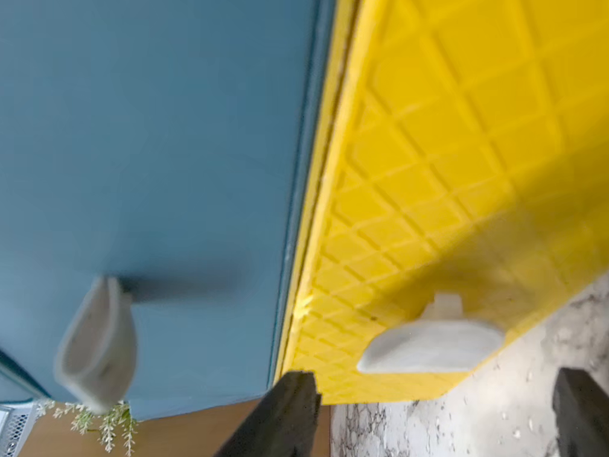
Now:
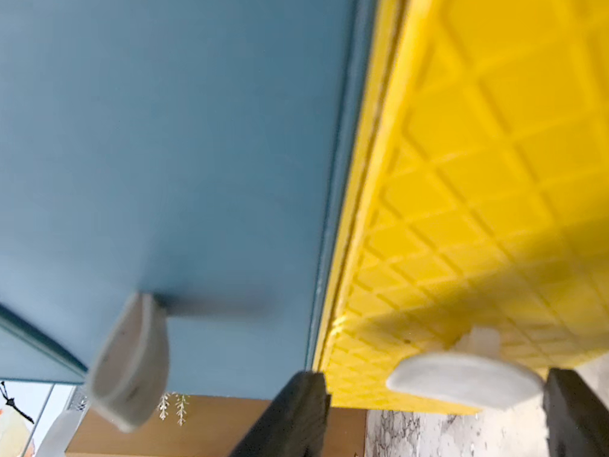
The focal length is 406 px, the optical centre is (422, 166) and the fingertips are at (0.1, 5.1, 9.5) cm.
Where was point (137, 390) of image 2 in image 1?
[109, 367]
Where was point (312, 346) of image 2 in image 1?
[279, 324]
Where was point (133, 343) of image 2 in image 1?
[102, 325]
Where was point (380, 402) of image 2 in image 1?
[347, 395]
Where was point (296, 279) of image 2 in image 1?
[264, 247]
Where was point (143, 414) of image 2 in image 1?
[115, 394]
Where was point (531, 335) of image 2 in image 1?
[489, 297]
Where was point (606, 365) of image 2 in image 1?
[553, 316]
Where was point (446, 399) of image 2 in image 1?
[416, 371]
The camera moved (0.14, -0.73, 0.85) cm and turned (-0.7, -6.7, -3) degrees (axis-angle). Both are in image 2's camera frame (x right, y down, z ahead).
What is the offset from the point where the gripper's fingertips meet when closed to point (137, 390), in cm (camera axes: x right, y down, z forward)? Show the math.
Same point in image 1: (109, 367)
Lens distortion: small
Corrected for the turn = (109, 367) rotated by (0.7, 6.7, 3) degrees = (171, 331)
Parallax in y = 331 - 390 = -59 px
Pixels from centre = 331 - 166 = 165 px
Depth = (focal length × move down - pixels from centre × move ahead) / parallax = (406 × (-0.73) - 165 × 0.85) / (-59) = (-296.38 - 140.25) / (-59) = -436.63 / (-59) = 7.4 cm
Right of the camera ≈ -5.2 cm
Down from the camera ≈ 3.8 cm
From the fingertips = (right, down, depth) - fingertips = (-5.2, 3.8, 7.4) - (0.1, 5.1, 9.5) = (-5.3, -1.3, -2.1) cm
Would closing now pinch that exact spot? no
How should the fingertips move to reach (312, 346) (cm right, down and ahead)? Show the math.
Same point in image 1: (279, 324)
Lens distortion: small
Corrected for the turn = (279, 324) rotated by (0.7, 6.7, 3) degrees = (323, 307)
Parallax in y = 307 - 346 = -39 px
Pixels from centre = 307 - 166 = 141 px
Depth = (focal length × move down - pixels from centre × move ahead) / parallax = (406 × (-0.73) - 141 × 0.85) / (-39) = (-296.38 - 119.85) / (-39) = -416.23 / (-39) = 10.7 cm
Right of the camera ≈ -2.9 cm
Down from the camera ≈ 4.4 cm
From the fingertips = (right, down, depth) - fingertips = (-2.9, 4.4, 10.7) - (0.1, 5.1, 9.5) = (-3.0, -0.7, 1.2) cm
Would closing now pinch that exact spot? maybe
